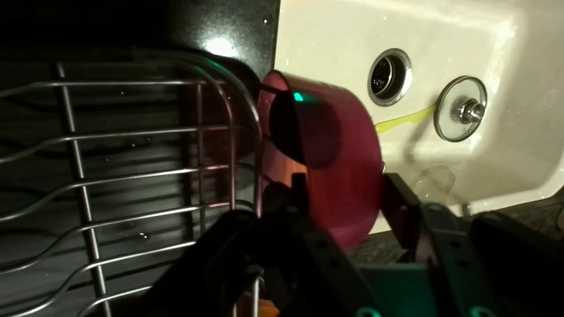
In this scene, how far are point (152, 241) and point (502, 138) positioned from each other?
2.666 ft

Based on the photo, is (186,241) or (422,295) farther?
(186,241)

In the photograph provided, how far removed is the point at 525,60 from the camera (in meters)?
0.710

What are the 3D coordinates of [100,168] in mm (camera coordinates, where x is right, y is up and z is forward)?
(-124, -6, 217)

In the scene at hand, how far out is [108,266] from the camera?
0.242m

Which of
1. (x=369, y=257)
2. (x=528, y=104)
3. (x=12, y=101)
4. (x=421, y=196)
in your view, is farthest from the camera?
(x=528, y=104)

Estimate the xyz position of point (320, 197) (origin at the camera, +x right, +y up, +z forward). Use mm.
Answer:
(17, -17, 148)

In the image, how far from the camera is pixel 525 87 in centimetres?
71.9

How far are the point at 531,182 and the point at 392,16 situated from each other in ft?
1.521

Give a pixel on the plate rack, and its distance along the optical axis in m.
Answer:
(83, 182), 0.210 m

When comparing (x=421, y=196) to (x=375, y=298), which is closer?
(x=375, y=298)

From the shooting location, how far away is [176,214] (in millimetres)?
252

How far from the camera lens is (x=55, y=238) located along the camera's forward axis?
8.77 inches

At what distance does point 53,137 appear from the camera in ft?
0.635

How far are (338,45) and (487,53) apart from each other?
392 millimetres

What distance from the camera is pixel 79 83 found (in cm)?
18.7

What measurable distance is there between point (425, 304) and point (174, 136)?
0.195m

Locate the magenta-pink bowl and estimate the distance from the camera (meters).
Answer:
(348, 131), 0.165 meters

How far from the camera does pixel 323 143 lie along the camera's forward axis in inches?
6.12
